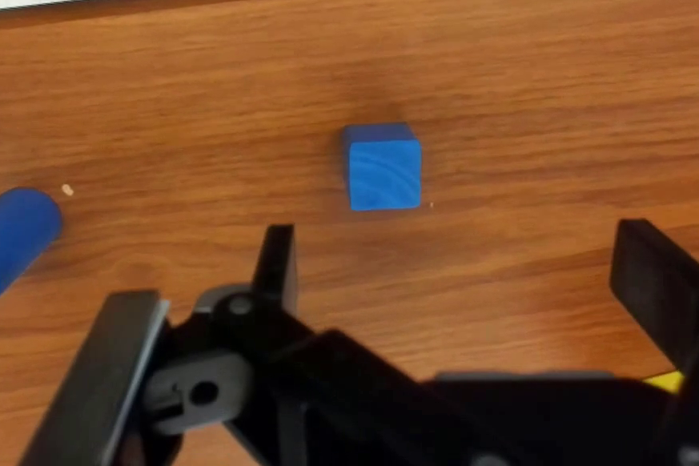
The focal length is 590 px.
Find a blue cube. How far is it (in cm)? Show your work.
Position in the image: (380, 144)
Endpoints: (344, 168), (420, 165)
Apparent span = sqrt((420 - 344)^2 + (168 - 165)^2) = 76 px
Physical span ≈ 3.0 cm
Distance from the camera = focal length * physical span / apparent span = 590 * 3.0 / 76 = 23.3 cm
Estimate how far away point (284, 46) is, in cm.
25.1
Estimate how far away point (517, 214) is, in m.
0.29
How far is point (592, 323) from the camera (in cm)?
31.5
